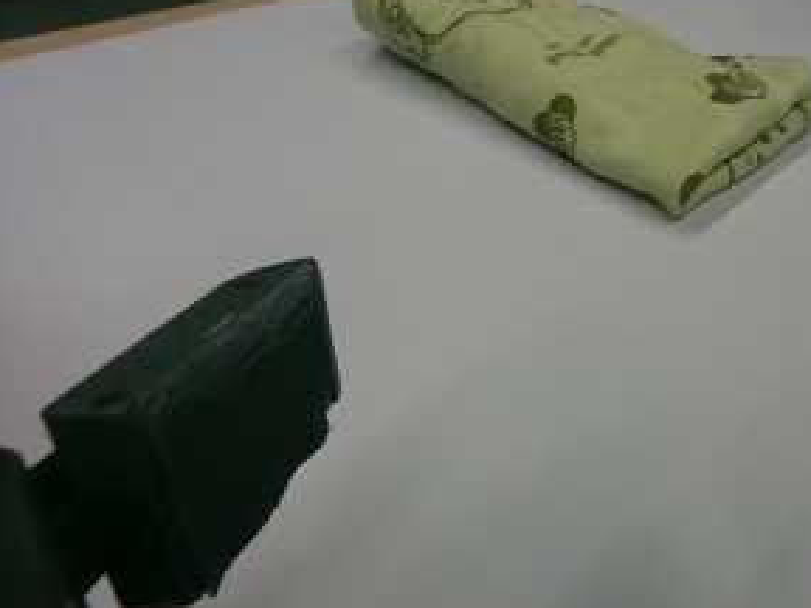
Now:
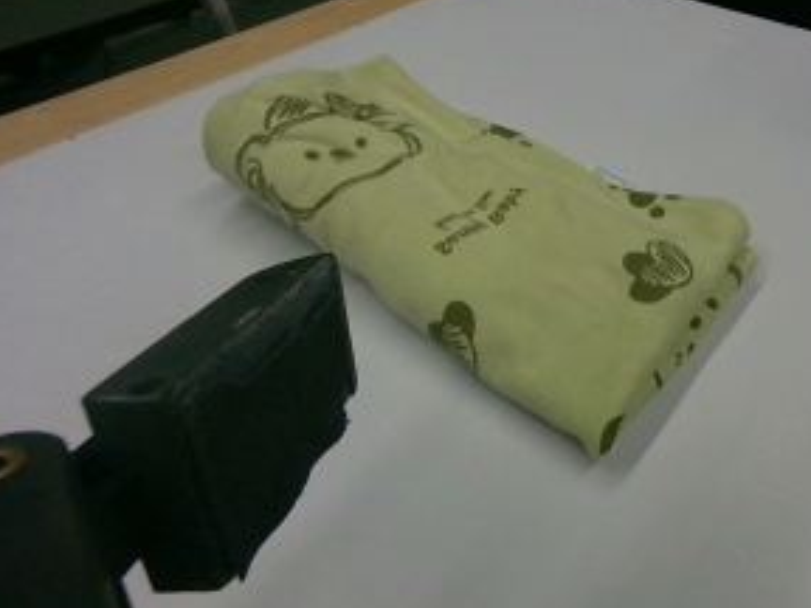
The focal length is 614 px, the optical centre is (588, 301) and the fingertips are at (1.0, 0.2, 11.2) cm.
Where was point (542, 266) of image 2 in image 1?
[635, 78]
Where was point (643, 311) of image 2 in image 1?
[721, 109]
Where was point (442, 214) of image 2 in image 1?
[551, 41]
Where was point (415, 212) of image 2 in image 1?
[528, 37]
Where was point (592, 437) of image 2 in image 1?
[673, 191]
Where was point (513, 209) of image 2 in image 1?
[611, 47]
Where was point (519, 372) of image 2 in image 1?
[611, 146]
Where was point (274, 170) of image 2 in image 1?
[413, 4]
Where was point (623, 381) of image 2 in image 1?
[702, 150]
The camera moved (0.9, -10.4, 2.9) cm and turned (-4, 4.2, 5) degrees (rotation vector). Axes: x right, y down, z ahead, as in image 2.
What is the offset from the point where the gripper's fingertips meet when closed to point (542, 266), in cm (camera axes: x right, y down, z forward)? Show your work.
Same point in image 1: (635, 78)
Lens distortion: small
Without the rotation = (635, 78) rotated by (4, -4.2, -5) degrees = (569, 27)
Disparity in y = 27 - 266 = -239 px
Pixels from centre = 27 - 301 = -274 px
Depth = (focal length × move down - pixels from centre × move ahead) / disparity = (614 × (-10.4) - (-274) × 2.9) / (-239) = (-6385.6 - (-794.6)) / (-239) = -5591 / (-239) = 23.4 cm
Right of the camera = (x - centre x) × depth / focal length = (542 - 588) × 23.4 / 614 = -1.8 cm
Down from the camera = (y - centre y) × depth / focal length = (266 - 301) × 23.4 / 614 = -1.3 cm
From the fingertips = (right, down, depth) - fingertips = (-1.8, -1.3, 23.4) - (1.0, 0.2, 11.2) = (-2.8, -1.5, 12.2) cm
Between the fingers? no
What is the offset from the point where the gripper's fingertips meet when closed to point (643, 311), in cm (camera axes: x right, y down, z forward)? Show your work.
Same point in image 1: (721, 109)
Lens distortion: small
Without the rotation = (721, 109) rotated by (4, -4.2, -5) degrees = (658, 54)
Disparity in y = 54 - 311 = -257 px
Pixels from centre = 54 - 301 = -247 px
Depth = (focal length × move down - pixels from centre × move ahead) / disparity = (614 × (-10.4) - (-247) × 2.9) / (-257) = (-6385.6 - (-716.3)) / (-257) = -5669.3 / (-257) = 22.1 cm
Right of the camera = (x - centre x) × depth / focal length = (643 - 588) × 22.1 / 614 = 2.0 cm
Down from the camera = (y - centre y) × depth / focal length = (311 - 301) × 22.1 / 614 = 0.4 cm
From the fingertips = (right, down, depth) - fingertips = (2.0, 0.4, 22.1) - (1.0, 0.2, 11.2) = (1.0, 0.2, 10.9) cm
Between the fingers? no
